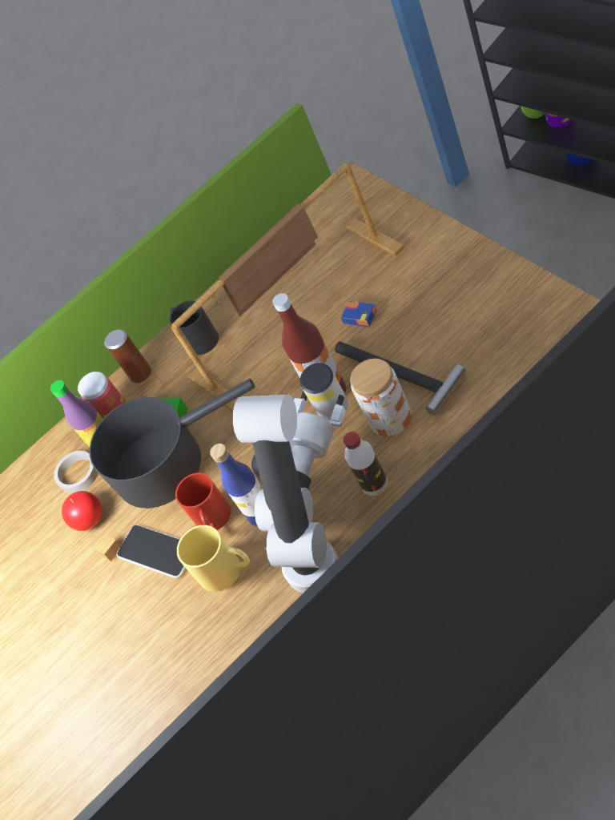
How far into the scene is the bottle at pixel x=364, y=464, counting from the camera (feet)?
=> about 7.0 feet
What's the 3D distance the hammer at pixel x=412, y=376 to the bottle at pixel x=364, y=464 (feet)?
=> about 0.9 feet
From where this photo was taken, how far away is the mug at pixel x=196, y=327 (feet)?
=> about 8.2 feet
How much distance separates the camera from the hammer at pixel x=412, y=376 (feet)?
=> about 7.6 feet
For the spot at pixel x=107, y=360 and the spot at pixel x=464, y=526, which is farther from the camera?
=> the spot at pixel x=107, y=360
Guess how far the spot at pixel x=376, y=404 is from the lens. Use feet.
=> about 7.2 feet
